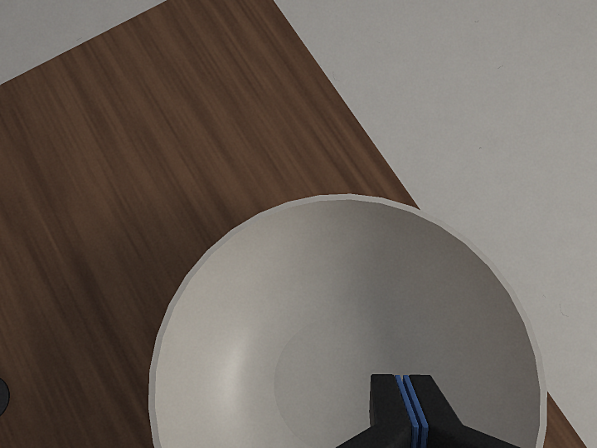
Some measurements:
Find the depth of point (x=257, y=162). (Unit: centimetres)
35.1 centimetres

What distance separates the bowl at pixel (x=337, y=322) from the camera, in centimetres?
31.7 centimetres

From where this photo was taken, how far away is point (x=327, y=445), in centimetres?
29.9 centimetres

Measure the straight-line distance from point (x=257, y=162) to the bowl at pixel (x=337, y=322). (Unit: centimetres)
10.8 centimetres

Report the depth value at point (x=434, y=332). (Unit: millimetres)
308 millimetres

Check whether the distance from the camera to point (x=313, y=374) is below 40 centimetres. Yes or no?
Yes

